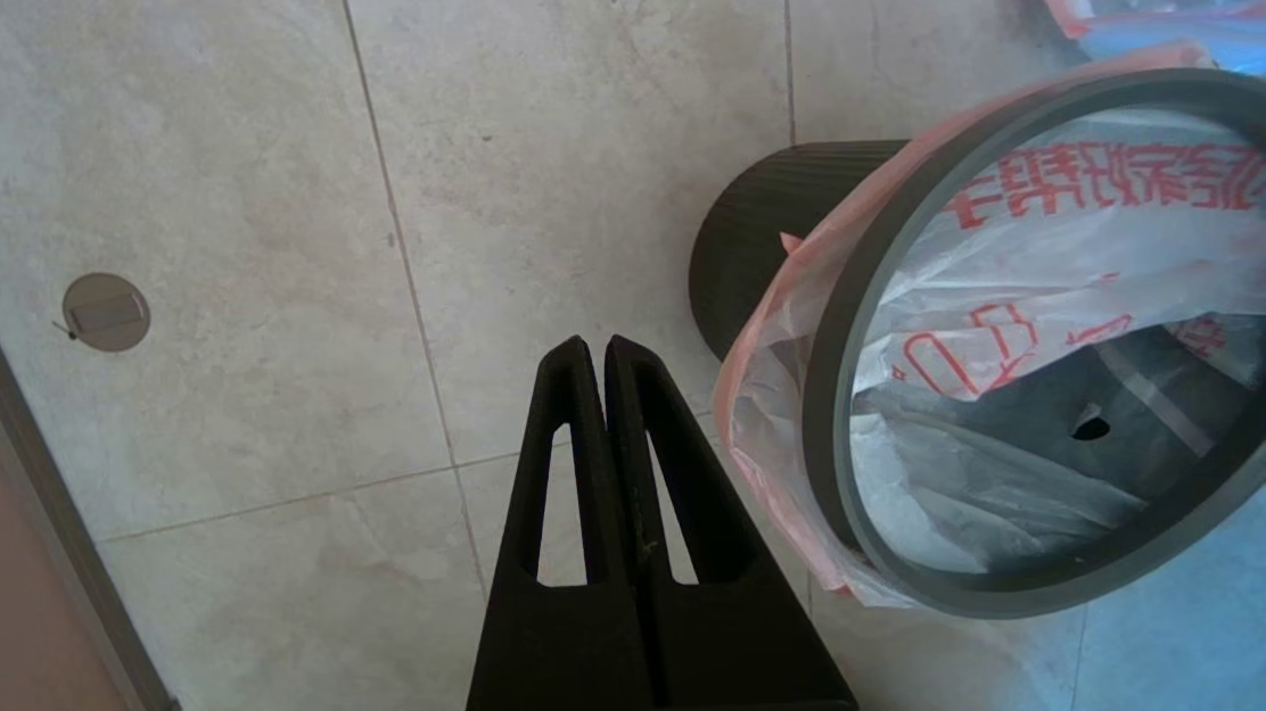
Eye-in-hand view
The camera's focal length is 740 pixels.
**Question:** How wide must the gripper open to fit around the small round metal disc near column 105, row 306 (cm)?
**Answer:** approx. 5.9 cm

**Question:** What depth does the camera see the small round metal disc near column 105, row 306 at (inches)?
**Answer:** approx. 21.0 in

